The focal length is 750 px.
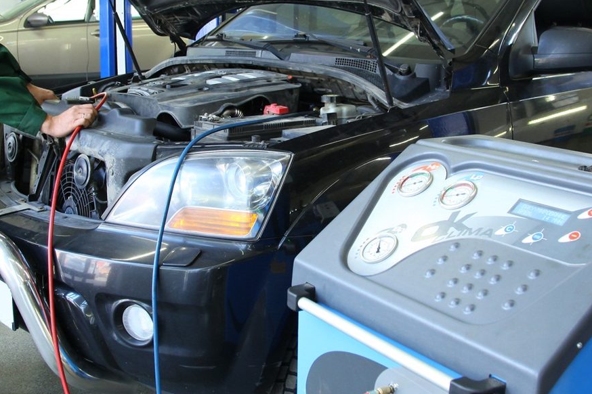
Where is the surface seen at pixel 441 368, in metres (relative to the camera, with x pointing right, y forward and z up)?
(0.21, 1.11, -0.25)

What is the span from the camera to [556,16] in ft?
9.45

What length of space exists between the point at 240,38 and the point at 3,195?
3.44ft

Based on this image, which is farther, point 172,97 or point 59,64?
point 59,64

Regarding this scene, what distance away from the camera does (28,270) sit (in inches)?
70.3

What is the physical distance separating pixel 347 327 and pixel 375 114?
88cm

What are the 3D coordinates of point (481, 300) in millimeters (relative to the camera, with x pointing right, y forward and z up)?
(271, 1105, -149)

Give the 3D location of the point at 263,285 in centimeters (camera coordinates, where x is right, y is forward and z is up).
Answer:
(-7, 165, -19)

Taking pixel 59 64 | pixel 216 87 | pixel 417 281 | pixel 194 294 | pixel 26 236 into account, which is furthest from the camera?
pixel 59 64

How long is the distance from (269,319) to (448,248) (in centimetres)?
57

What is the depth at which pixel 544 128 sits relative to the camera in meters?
2.41

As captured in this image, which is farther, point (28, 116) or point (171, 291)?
point (28, 116)

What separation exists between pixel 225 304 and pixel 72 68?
20.5 ft

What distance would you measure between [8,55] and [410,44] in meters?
1.36

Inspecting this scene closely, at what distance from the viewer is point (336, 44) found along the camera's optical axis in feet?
8.27

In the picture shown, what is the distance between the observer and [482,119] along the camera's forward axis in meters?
2.21

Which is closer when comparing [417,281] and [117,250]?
[417,281]

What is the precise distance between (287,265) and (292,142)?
286mm

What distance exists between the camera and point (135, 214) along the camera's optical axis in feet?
5.98

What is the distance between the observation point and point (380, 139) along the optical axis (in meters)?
1.91

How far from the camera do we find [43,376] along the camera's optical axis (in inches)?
104

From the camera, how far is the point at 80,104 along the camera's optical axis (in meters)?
2.22

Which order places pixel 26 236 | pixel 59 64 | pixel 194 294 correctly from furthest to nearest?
pixel 59 64
pixel 26 236
pixel 194 294
